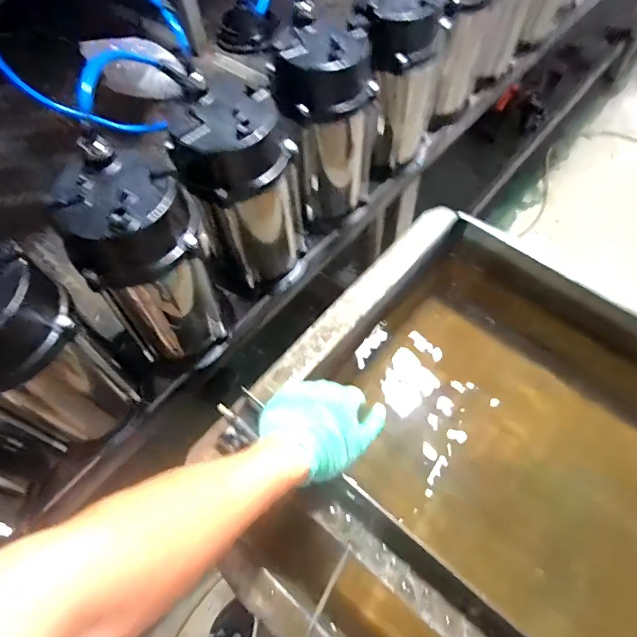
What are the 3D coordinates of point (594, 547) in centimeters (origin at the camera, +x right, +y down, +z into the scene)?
(36.3, 30.2, 59.5)

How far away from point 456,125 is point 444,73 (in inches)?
4.30

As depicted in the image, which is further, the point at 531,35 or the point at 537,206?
the point at 537,206

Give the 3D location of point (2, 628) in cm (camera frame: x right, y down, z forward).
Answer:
(-14.8, 14.5, 21.2)

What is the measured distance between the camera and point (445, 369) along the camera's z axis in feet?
2.63

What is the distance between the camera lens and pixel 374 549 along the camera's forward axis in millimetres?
477

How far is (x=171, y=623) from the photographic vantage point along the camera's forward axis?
1.10 m

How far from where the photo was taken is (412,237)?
68.5 cm

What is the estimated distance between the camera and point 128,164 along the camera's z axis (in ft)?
1.41

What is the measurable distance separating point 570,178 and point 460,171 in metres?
0.46

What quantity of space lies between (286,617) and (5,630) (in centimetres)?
30.3

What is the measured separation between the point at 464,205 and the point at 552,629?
1.74 m

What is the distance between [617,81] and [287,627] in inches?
89.94

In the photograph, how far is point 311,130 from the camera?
0.55 m

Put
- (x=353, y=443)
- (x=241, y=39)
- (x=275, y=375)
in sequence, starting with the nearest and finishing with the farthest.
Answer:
(x=353, y=443) < (x=275, y=375) < (x=241, y=39)

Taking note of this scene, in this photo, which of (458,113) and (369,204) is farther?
(458,113)

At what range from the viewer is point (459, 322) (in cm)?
79.2

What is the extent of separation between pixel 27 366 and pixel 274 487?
0.746 feet

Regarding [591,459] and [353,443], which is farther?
[591,459]

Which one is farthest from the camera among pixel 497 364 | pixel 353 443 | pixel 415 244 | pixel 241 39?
pixel 241 39

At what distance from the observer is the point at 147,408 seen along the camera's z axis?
1.839 ft

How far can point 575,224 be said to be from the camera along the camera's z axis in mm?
1689

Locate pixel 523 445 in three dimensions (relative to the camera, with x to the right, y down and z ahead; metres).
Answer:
(0.324, 0.200, 0.713)
